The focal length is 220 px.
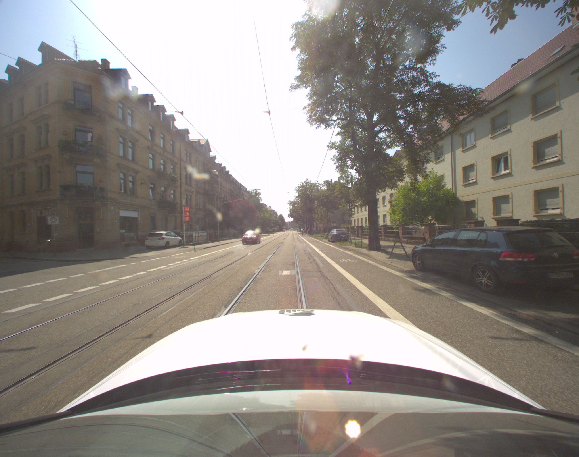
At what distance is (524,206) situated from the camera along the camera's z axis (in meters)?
14.1

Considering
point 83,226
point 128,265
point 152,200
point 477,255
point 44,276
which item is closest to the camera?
point 477,255

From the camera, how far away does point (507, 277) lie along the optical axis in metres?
4.50

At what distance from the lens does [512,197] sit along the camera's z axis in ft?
48.6

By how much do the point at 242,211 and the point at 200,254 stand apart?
34.8 meters

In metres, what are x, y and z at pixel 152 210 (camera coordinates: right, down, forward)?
(-17.12, -1.95, 26.23)

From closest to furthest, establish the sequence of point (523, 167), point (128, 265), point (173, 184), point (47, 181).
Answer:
point (128, 265), point (523, 167), point (47, 181), point (173, 184)

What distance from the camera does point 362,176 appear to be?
12802 mm

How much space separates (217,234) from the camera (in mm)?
32183

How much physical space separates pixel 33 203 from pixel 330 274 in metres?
27.7

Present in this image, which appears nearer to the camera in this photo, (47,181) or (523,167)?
(523,167)

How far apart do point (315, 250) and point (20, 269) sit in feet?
50.4

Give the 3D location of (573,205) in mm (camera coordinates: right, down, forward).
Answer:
(15037, -1164, 11647)

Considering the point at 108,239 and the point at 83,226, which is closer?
the point at 108,239

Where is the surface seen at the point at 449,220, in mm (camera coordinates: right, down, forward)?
(15043, -637, 20931)

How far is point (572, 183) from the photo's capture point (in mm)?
11679

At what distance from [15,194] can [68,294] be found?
27643mm

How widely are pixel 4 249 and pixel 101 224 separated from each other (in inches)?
482

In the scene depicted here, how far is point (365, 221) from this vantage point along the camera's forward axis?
4514cm

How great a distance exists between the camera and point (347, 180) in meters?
19.8

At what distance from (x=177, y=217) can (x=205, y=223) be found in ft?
32.2

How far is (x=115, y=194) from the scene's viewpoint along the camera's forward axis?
20614 mm
